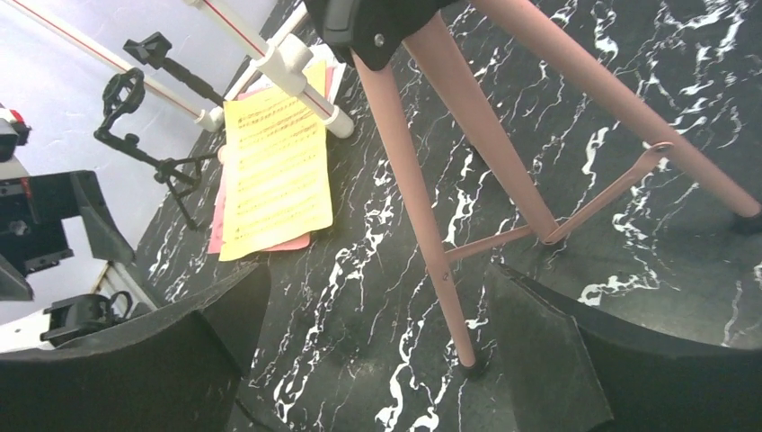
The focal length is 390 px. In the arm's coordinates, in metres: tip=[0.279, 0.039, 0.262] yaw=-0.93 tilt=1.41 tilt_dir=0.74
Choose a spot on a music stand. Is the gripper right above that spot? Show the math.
Music stand: pixel (358, 24)
Where the gripper would land: (530, 361)
Offset right in the picture: about 0.023 m, after correcting for the viewing angle (in raw pixels, the point is left of the landing spot)
Offset up in the picture: about 0.071 m
Picture right, in the arm's axes = (cos(yaw), sin(yaw)) = (cos(-0.93), sin(-0.93)) = (0.598, -0.802)
Picture up, in the arm's axes = (-sin(yaw), cos(yaw)) = (0.802, 0.598)
Move = offset right * picture right + offset up * picture up = 0.023 * (0.598, -0.802) + 0.071 * (0.802, 0.598) = (0.071, 0.024) m
Target = tip + move = (0.279, 0.039) + (0.071, 0.024) = (0.350, 0.063) m
Distance to move = sqrt(0.071^2 + 0.024^2) = 0.075 m
Lined up (within 0.02 m)? 0.075 >= 0.02, so no
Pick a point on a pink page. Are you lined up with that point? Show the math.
Pink page: pixel (300, 242)
Where the gripper would land: (530, 361)
Offset right in the picture: about -0.276 m
Offset up in the picture: about 0.183 m
Picture right, in the arm's axes = (cos(yaw), sin(yaw)) = (cos(-0.93), sin(-0.93)) = (0.598, -0.802)
Picture up, in the arm's axes = (-sin(yaw), cos(yaw)) = (0.802, 0.598)
Move = offset right * picture right + offset up * picture up = -0.276 * (0.598, -0.802) + 0.183 * (0.802, 0.598) = (-0.018, 0.331) m
Target = tip + move = (0.279, 0.039) + (-0.018, 0.331) = (0.261, 0.370) m
Distance to move = sqrt((-0.018)^2 + 0.331^2) = 0.331 m
Lined up (within 0.02 m)? 0.331 >= 0.02, so no
